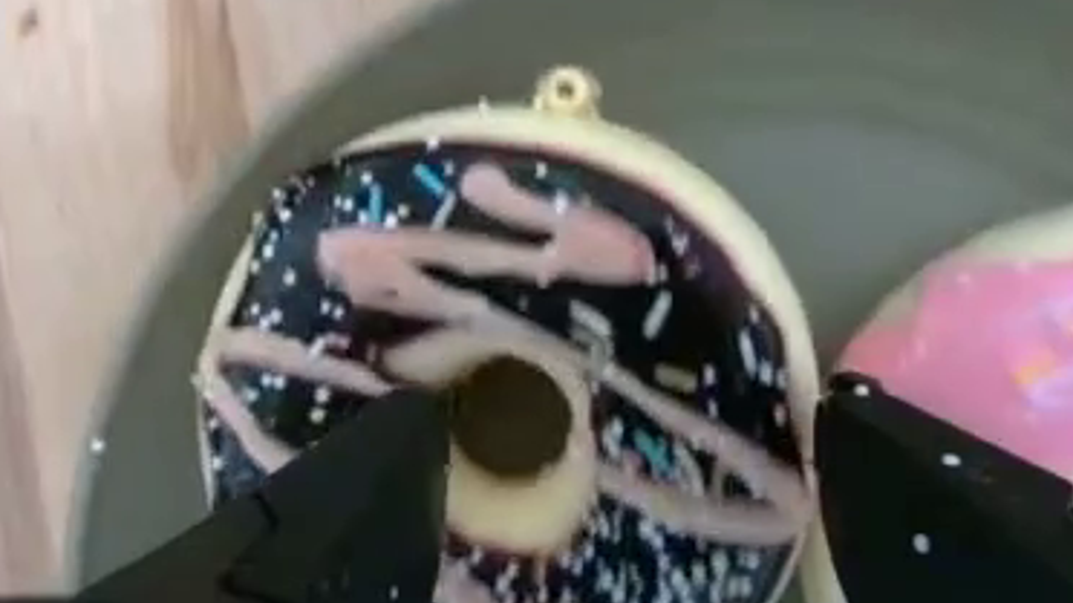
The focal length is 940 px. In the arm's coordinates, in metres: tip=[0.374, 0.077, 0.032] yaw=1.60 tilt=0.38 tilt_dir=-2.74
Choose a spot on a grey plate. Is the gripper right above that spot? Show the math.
Grey plate: pixel (915, 44)
Spot straight below the gripper: (631, 401)
Gap right in the image ≈ 0.040 m
Gap up in the image ≈ 0.048 m
Image right, in the arm's axes = (cos(yaw), sin(yaw)) = (cos(1.60), sin(1.60)) = (-0.029, 1.000)
Image up, in the arm's axes = (-sin(yaw), cos(yaw)) = (-1.000, -0.029)
Move = gap right × image right + gap up × image up = 0.040 × (-0.029, 1.000) + 0.048 × (-1.000, -0.029) = (-0.049, 0.039) m
New position = tip + move = (0.374, 0.077) + (-0.049, 0.039) = (0.325, 0.116) m
Length of the move = √((-0.049)² + 0.039²) = 0.063 m
Lined up (within 0.02 m)? 0.063 ≥ 0.02, so no
